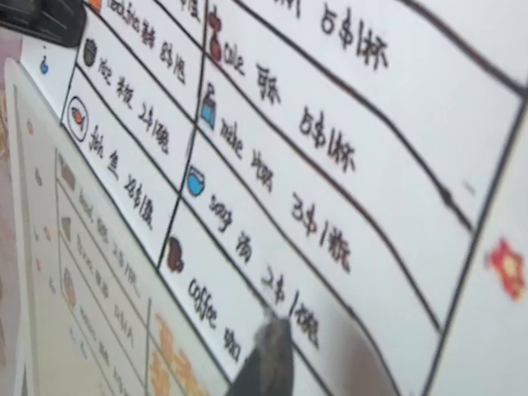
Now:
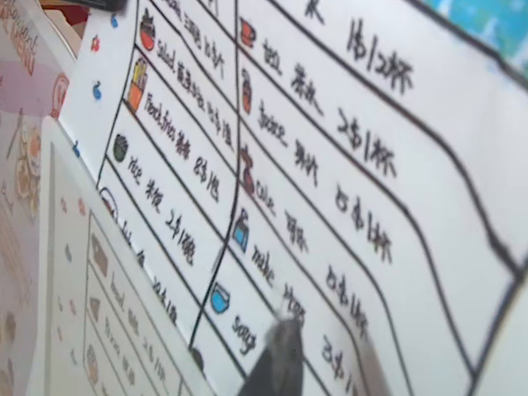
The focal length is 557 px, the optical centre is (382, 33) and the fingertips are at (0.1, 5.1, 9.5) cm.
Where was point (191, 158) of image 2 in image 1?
[156, 46]
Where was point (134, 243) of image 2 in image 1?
[106, 146]
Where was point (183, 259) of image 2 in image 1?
[158, 149]
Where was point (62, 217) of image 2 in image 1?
[29, 140]
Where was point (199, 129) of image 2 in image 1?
[162, 12]
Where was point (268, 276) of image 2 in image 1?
[237, 147]
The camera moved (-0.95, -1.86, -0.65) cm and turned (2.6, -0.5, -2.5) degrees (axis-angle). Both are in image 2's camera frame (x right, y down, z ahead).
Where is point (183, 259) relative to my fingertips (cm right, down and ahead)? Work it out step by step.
Match in image 1: (158, 149)
Lens distortion: small, but non-square pixels can throw off triangulation
Depth by eye ≈ 16.0 cm
Right of the camera ≈ -5.7 cm
Down from the camera ≈ 6.1 cm
Offset = (right, down, depth) − fingertips = (-5.7, 6.1, 16.0) − (0.1, 5.1, 9.5) = (-5.8, 1.0, 6.5) cm
Would the fingertips close on that exact spot? no
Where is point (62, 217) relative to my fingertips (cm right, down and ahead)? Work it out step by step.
Match in image 1: (29, 140)
Lens distortion: small, but non-square pixels can throw off triangulation
Depth by eye ≈ 22.1 cm
Right of the camera ≈ -12.8 cm
Down from the camera ≈ 6.8 cm
Offset = (right, down, depth) − fingertips = (-12.8, 6.8, 22.1) − (0.1, 5.1, 9.5) = (-12.9, 1.7, 12.6) cm
Would the fingertips close on that exact spot? no
